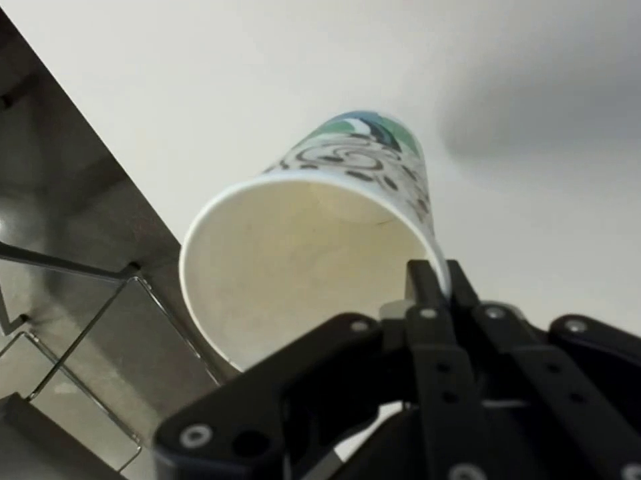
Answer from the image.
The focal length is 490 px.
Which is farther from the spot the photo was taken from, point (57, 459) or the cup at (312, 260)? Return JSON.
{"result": "point (57, 459)"}
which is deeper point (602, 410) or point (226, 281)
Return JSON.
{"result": "point (226, 281)"}
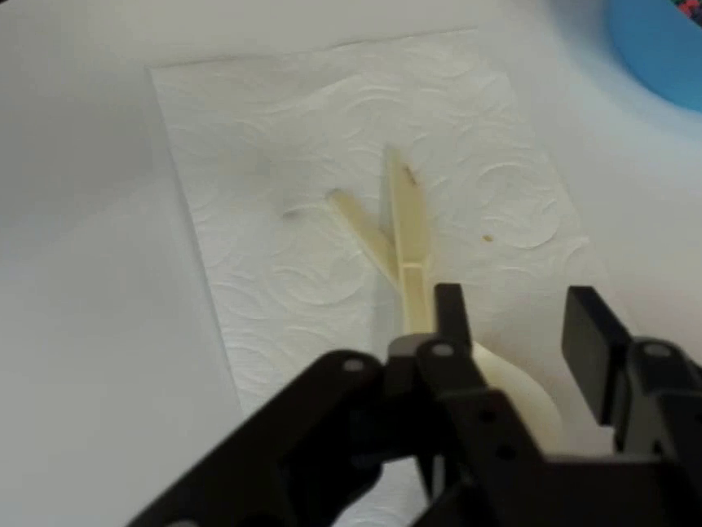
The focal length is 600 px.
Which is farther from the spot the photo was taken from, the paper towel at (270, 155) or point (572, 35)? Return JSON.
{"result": "point (572, 35)"}
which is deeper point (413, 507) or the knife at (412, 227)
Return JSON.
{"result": "knife at (412, 227)"}
